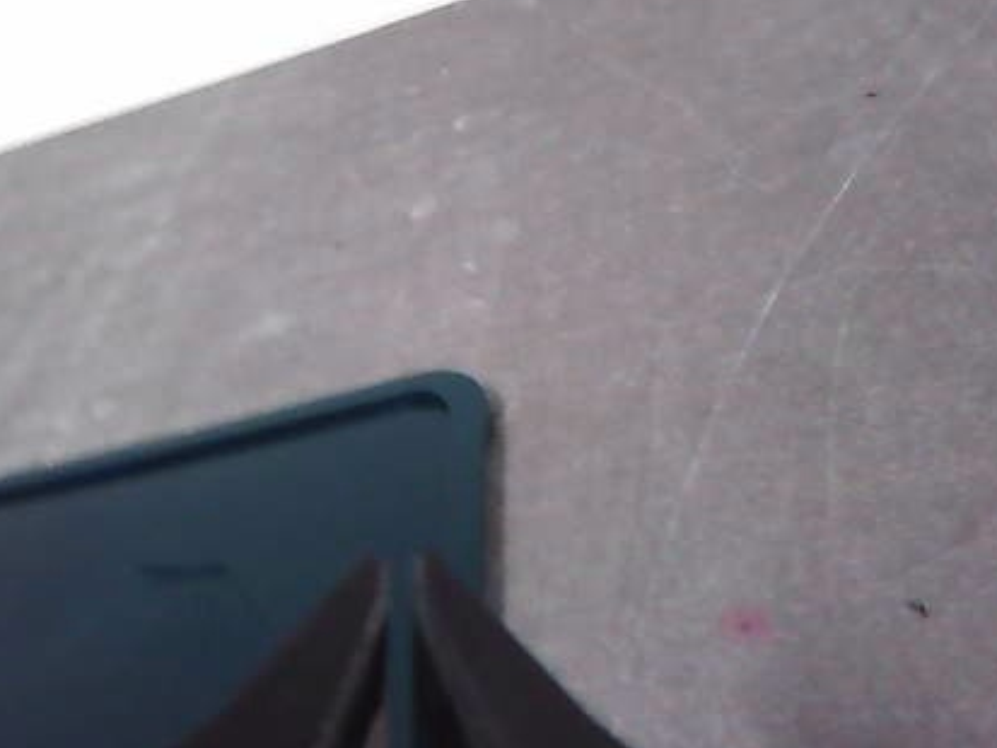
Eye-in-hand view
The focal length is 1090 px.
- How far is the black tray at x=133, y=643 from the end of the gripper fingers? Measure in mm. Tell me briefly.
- My estimate: 213 mm.
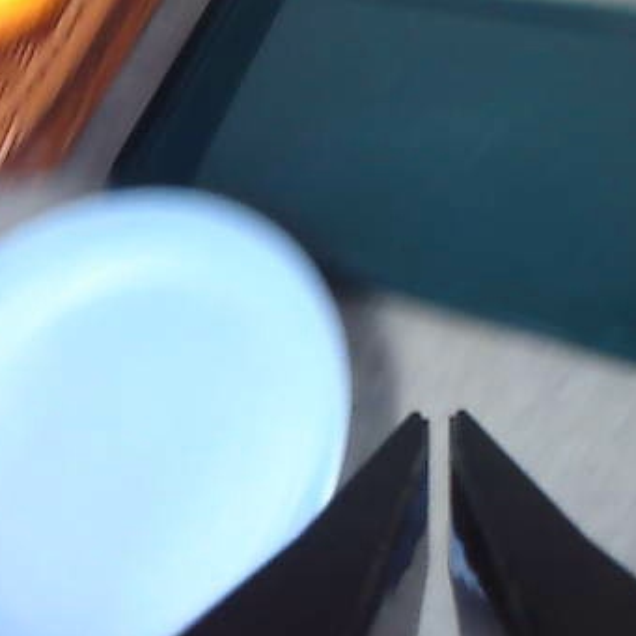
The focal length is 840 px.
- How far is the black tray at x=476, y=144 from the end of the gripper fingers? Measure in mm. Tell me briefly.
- My estimate: 246 mm.
